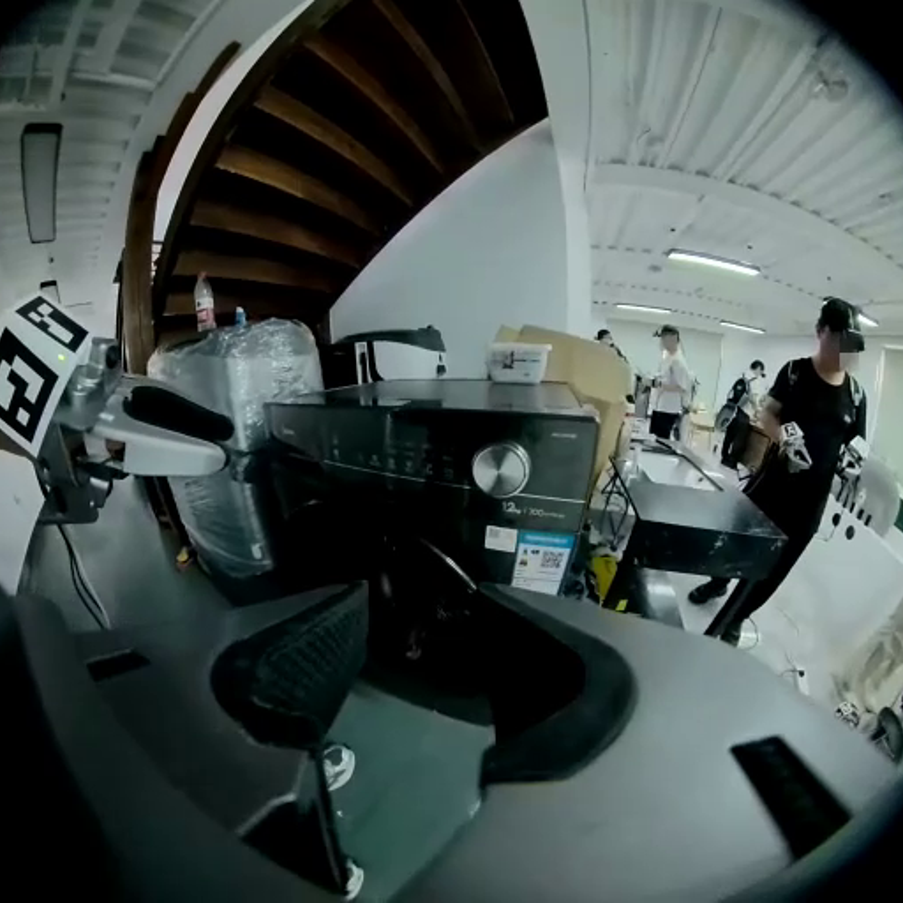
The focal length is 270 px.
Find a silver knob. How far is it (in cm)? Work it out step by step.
Location: (500, 468)
Endpoints: (471, 470), (529, 470)
Apparent size = 529 - 471 = 58 px
True size ≈ 6.4 cm
Distance = focal length * true size / apparent size = 270 * 6.4 / 58 = 29.8 cm
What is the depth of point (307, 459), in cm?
46.1
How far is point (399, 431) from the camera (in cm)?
34.3
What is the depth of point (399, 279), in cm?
161.6
